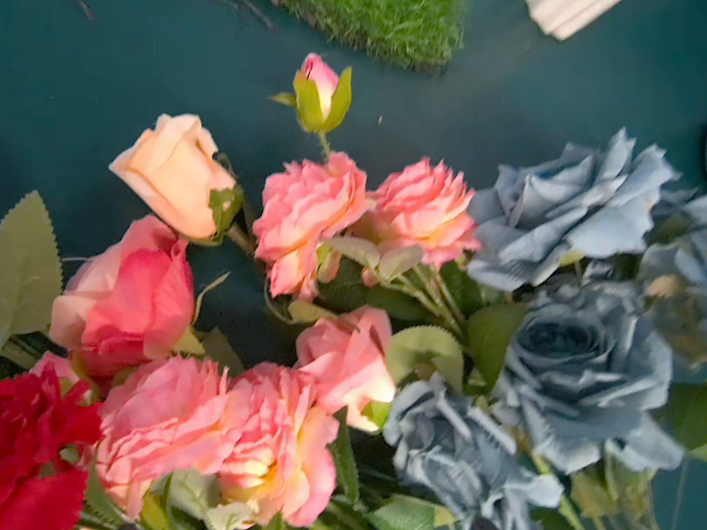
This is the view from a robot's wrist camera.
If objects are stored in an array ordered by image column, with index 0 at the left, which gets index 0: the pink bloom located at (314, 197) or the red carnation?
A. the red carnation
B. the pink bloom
A. the red carnation

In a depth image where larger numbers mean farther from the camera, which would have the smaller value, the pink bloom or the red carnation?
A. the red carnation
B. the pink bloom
A. the red carnation

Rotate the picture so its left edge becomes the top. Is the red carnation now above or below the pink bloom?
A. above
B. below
A. above

